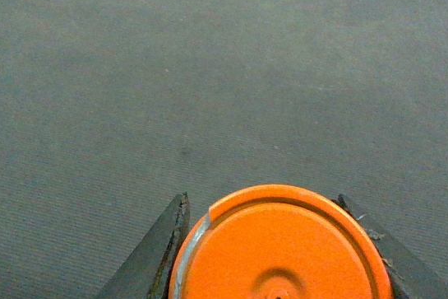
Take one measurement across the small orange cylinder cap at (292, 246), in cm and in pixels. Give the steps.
True size ≈ 4.0 cm
Endpoints: (182, 246), (374, 246)
Size in the image = 374 - 182 = 192 px
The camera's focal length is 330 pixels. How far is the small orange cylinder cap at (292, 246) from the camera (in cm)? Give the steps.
Distance = focal length * true size / size in the image = 330 * 4.0 / 192 = 6.9 cm
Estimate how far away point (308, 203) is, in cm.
7.1
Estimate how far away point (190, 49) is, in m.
0.404
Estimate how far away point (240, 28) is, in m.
0.437
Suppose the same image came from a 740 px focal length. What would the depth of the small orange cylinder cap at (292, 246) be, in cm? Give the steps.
Distance = focal length * true size / size in the image = 740 * 4.0 / 192 = 15.4 cm
